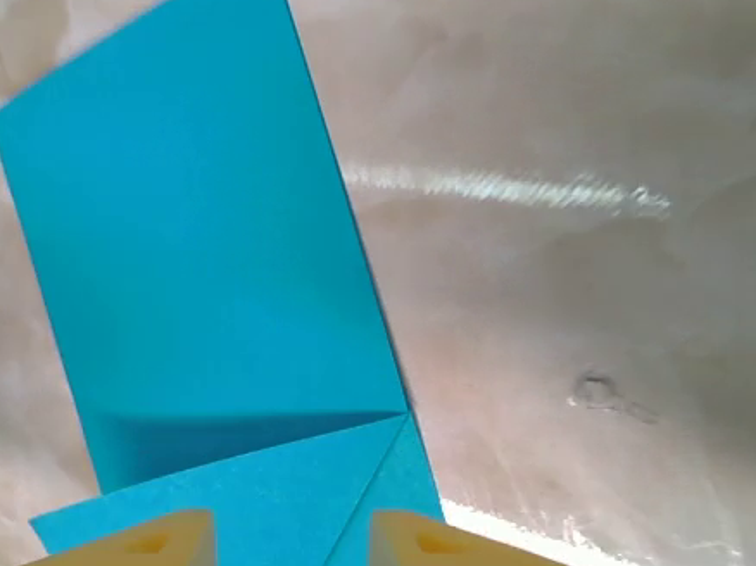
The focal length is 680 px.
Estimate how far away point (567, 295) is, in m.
0.12
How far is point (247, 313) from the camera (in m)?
0.15
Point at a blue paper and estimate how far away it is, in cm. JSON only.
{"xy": [170, 161], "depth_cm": 15.7}
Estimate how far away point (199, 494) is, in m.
0.17
